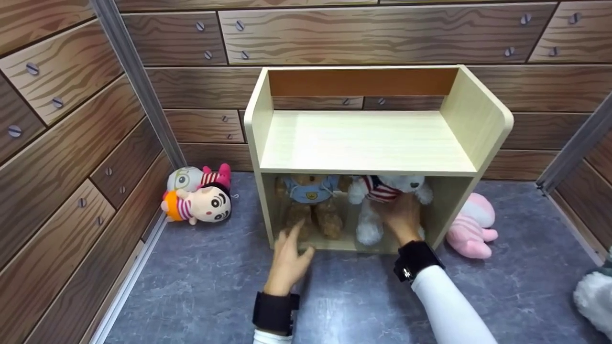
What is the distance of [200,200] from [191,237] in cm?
11.5

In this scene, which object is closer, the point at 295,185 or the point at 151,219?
the point at 295,185

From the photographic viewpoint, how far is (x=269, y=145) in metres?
0.52

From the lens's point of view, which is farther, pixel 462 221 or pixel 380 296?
pixel 462 221

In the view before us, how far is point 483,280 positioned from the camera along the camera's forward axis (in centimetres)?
60.1

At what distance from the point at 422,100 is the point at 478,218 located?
0.33 meters

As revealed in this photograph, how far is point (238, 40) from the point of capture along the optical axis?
62.0 cm

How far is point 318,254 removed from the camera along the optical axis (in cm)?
66.0

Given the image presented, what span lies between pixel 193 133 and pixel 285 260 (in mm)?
525

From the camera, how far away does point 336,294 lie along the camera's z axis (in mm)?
591

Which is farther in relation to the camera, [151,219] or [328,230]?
[151,219]

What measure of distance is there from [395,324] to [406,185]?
0.29 m

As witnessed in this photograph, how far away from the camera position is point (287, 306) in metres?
0.46

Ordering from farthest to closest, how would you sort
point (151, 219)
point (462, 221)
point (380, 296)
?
point (151, 219)
point (462, 221)
point (380, 296)

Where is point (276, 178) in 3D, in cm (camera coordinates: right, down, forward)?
(-5.1, 3.1, 65.8)

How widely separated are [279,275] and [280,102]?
0.46 metres

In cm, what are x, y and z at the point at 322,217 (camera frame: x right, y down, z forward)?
(6.7, 13.2, 67.0)

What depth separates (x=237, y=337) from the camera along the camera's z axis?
1.770 ft

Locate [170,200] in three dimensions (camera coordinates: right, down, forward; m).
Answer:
(-0.333, 0.090, 0.689)

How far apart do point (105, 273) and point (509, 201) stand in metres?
1.10

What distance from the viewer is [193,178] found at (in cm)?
78.2

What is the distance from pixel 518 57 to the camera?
594 mm

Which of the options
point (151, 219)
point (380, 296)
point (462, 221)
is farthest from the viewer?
point (151, 219)
